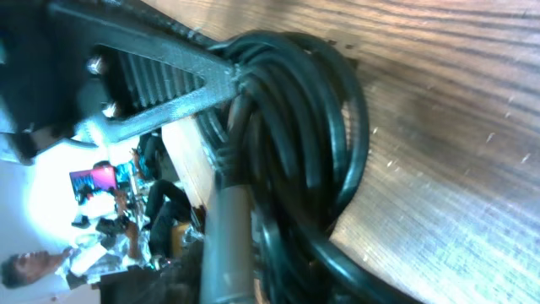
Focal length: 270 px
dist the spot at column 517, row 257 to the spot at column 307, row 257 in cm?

Around 8.1 cm.

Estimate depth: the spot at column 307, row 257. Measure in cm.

Roughly 9.2 cm.

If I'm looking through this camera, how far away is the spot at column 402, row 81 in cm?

That's 13.3 cm.

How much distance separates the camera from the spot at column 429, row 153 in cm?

Looks like 12.6 cm.

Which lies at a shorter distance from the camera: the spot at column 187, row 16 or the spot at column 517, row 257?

The closer one is the spot at column 517, row 257.

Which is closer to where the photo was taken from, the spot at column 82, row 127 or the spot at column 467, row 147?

I'd say the spot at column 467, row 147.

